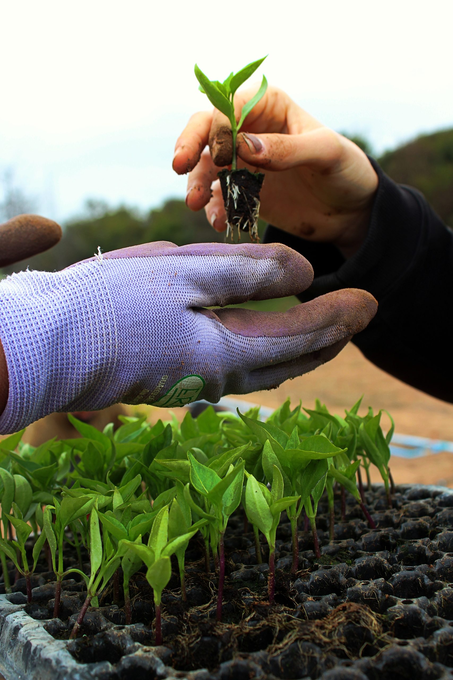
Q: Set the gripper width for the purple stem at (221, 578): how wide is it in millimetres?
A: 2
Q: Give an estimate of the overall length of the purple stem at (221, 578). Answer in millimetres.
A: 35
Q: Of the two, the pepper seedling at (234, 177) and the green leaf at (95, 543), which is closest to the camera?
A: green leaf
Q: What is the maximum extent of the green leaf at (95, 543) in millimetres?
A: 27
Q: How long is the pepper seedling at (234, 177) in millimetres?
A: 101
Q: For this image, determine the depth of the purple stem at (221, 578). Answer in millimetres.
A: 258
